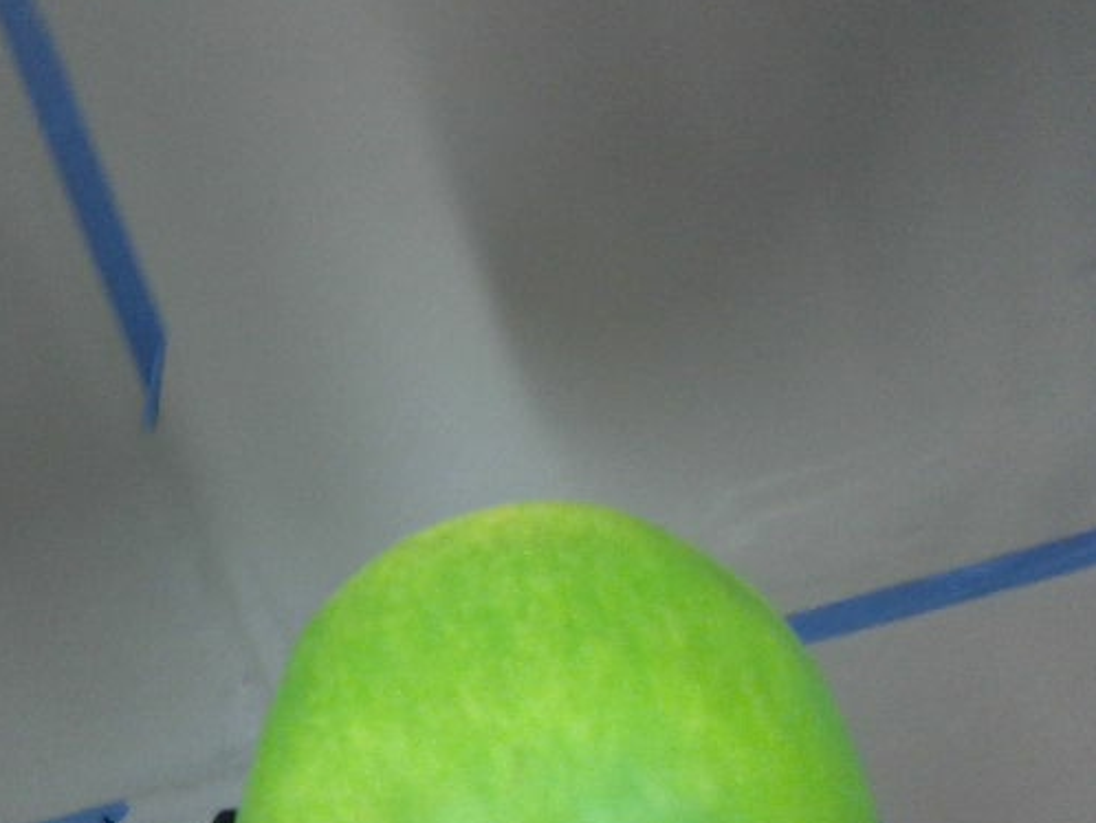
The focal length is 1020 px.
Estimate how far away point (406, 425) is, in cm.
29.4
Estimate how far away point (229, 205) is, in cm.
27.7
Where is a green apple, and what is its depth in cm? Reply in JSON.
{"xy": [557, 766], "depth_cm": 12.9}
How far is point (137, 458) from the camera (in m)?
0.300
